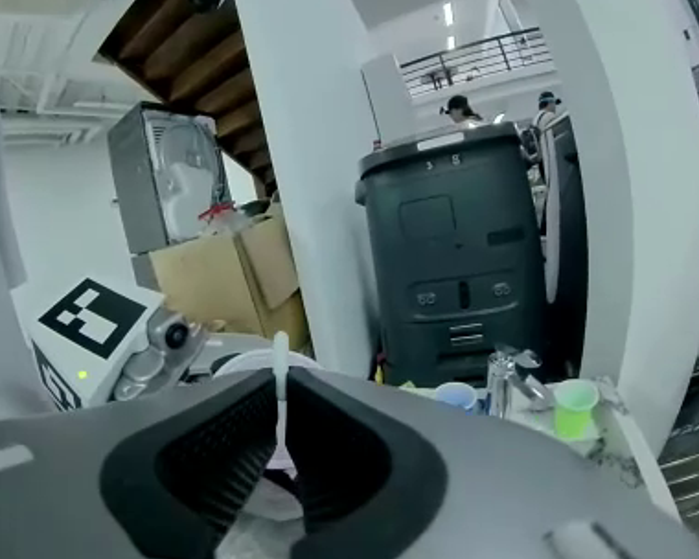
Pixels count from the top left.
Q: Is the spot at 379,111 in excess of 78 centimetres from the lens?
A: Yes
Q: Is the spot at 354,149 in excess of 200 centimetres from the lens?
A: No
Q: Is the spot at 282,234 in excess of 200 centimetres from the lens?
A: No
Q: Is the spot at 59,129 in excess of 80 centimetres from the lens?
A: Yes
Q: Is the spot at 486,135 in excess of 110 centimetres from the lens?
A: No
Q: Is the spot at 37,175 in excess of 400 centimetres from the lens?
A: No
